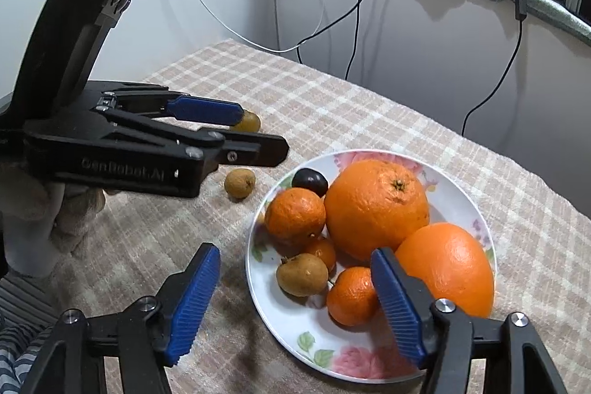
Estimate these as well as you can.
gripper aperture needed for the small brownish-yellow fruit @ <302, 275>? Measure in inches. 1.2
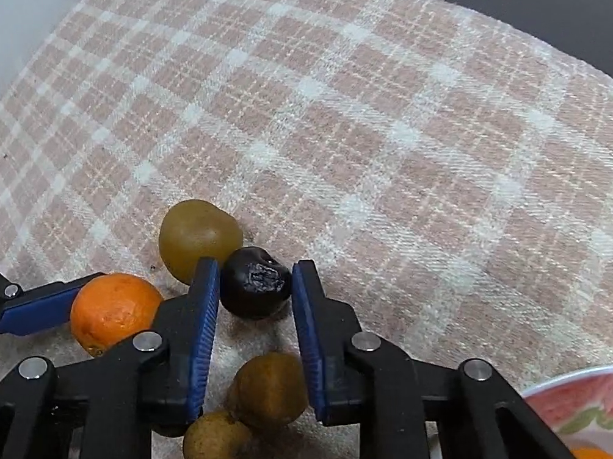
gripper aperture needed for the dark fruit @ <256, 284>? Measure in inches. 1.0
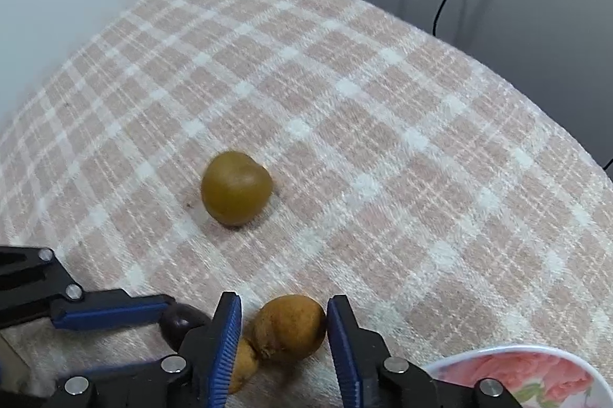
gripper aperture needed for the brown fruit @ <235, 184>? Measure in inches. 1.2
